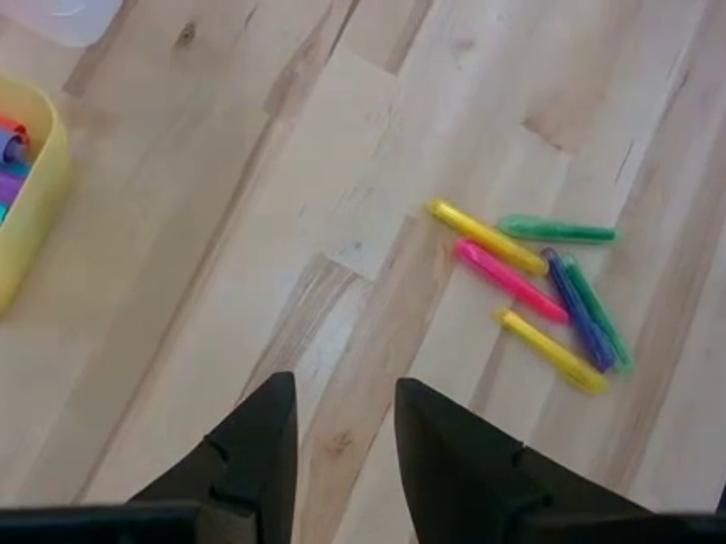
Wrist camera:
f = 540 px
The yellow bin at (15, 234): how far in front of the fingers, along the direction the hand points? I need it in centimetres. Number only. 16.2
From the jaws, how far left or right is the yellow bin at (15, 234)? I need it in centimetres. left: 15.1
